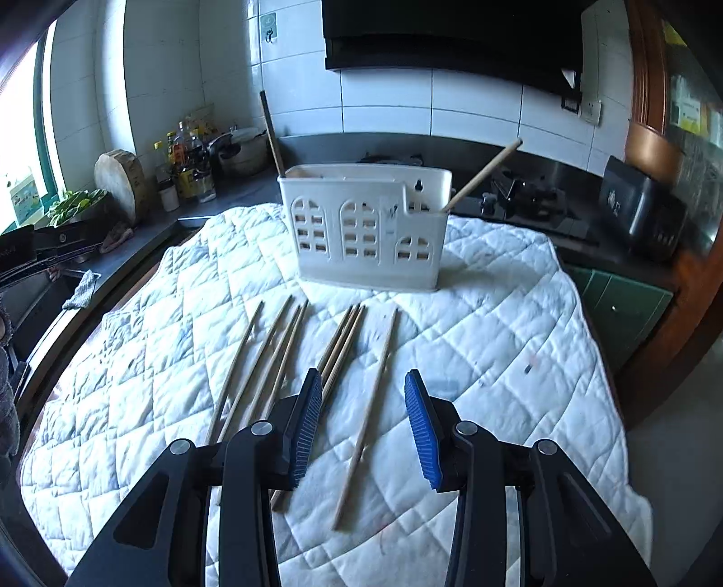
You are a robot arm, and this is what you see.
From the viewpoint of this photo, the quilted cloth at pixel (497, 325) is thirty centimetres away.
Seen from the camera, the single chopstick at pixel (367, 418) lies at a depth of twenty-two centimetres.
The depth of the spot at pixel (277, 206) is fifty-seven centimetres.
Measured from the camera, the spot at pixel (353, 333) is twenty-nine centimetres away.
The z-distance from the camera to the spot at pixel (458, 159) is eighty-six centimetres.
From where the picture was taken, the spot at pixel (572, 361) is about twenty-five centimetres away.
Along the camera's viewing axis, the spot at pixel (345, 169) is thirty-one centimetres out.
